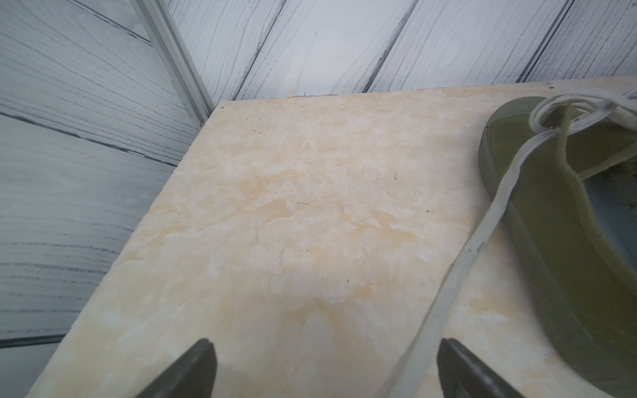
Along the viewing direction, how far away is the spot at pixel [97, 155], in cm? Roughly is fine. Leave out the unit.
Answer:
28
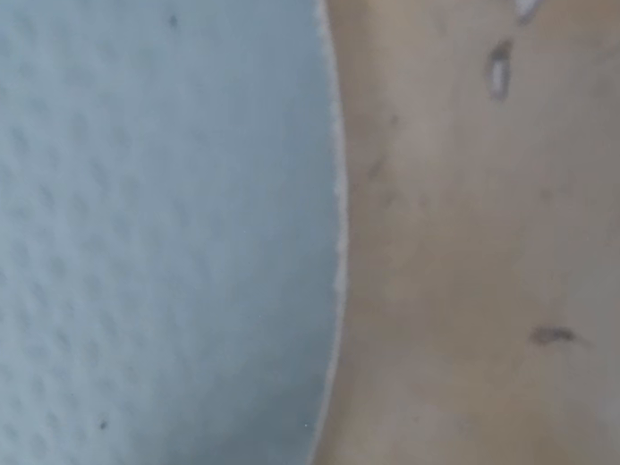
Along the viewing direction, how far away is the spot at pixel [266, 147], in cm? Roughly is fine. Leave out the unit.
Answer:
7
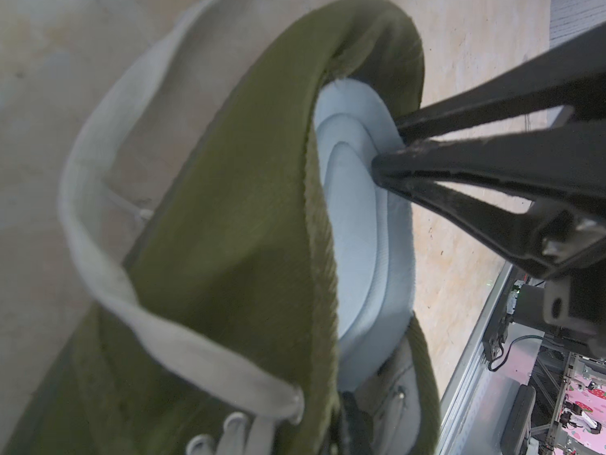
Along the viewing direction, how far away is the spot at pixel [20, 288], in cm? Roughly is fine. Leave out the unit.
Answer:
8
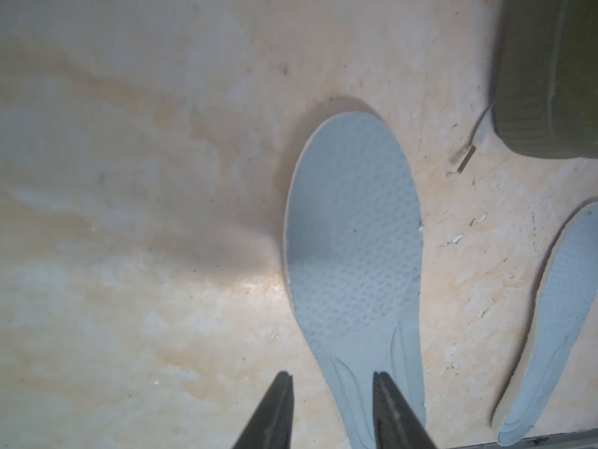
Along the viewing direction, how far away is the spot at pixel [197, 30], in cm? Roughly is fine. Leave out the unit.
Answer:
10
